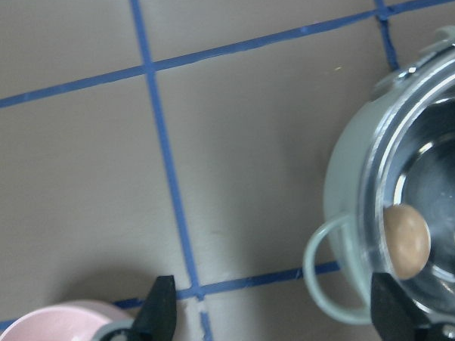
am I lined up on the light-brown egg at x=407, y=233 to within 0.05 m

no

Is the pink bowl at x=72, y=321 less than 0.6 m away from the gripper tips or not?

yes

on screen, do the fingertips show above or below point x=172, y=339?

above

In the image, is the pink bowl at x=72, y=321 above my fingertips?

no

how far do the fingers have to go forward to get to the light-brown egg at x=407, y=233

0.108 m

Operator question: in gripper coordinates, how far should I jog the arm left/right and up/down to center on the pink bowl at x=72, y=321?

left by 0.185 m, then down by 0.124 m

